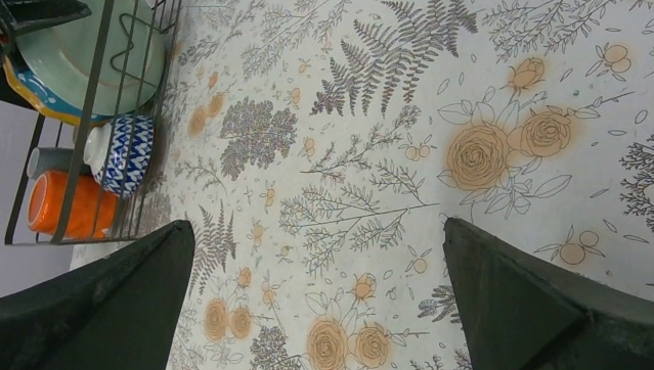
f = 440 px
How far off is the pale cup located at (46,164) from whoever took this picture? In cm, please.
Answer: Around 59.5 centimetres
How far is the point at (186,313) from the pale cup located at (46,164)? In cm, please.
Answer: Around 31.7 centimetres
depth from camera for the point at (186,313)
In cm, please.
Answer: Around 46.2 centimetres
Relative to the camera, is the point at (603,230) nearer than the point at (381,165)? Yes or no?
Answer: Yes
